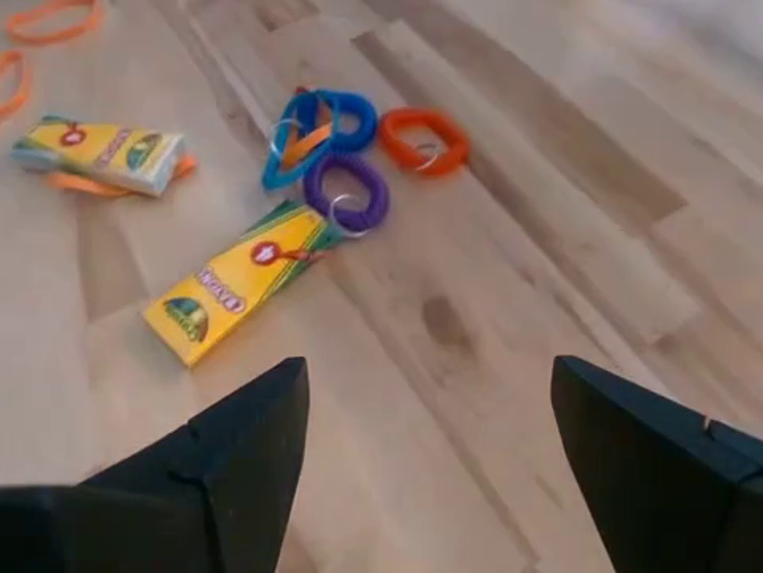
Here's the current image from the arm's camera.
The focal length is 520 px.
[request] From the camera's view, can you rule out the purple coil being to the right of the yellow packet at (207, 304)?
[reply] no
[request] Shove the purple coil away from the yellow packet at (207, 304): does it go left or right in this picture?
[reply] right
